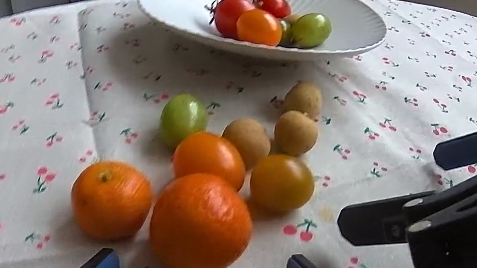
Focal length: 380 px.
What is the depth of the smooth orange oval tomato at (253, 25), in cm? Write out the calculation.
Real size ≈ 3.5 cm
Edges: (236, 22), (283, 31)
Apparent size = sqrt((283 - 236)^2 + (31 - 22)^2) = 48 px
Depth = focal length * real size / apparent size = 380 * 3.5 / 48 = 27.7 cm
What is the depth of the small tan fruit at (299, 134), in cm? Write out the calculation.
Real size ≈ 2.5 cm
Edges: (275, 127), (316, 140)
Apparent size = sqrt((316 - 275)^2 + (140 - 127)^2) = 43 px
Depth = focal length * real size / apparent size = 380 * 2.5 / 43 = 22.1 cm
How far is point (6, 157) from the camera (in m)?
0.210
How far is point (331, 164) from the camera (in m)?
0.215
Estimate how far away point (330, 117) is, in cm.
24.8
